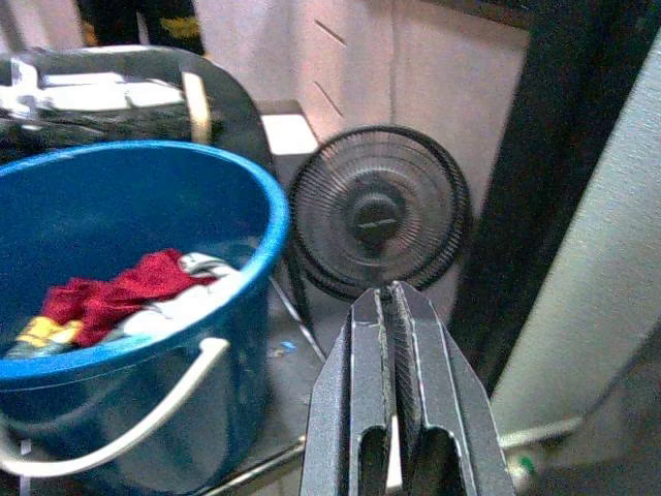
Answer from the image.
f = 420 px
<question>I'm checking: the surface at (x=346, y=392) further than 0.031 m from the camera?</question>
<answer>yes</answer>
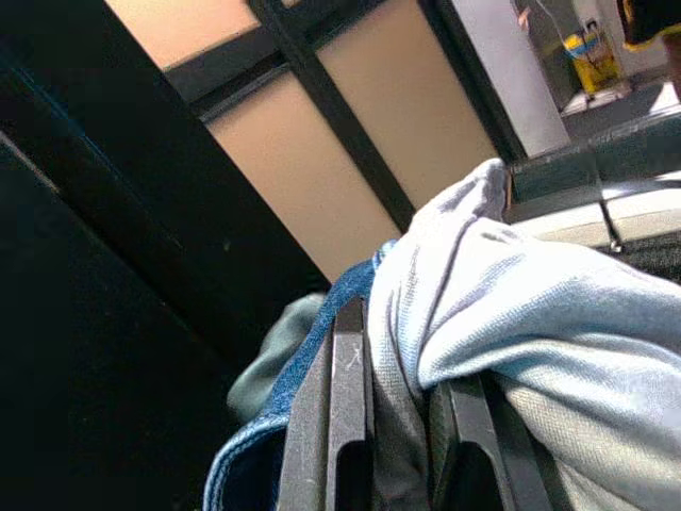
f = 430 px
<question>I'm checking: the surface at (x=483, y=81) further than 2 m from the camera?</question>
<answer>no</answer>
